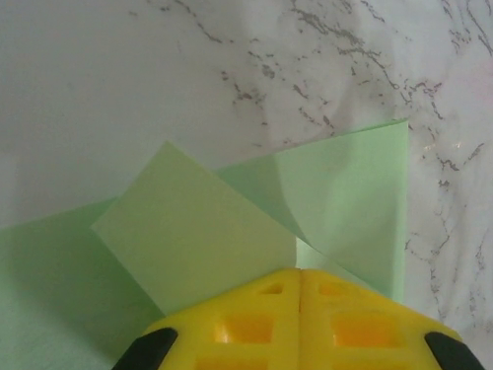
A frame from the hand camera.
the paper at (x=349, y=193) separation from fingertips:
3 cm.
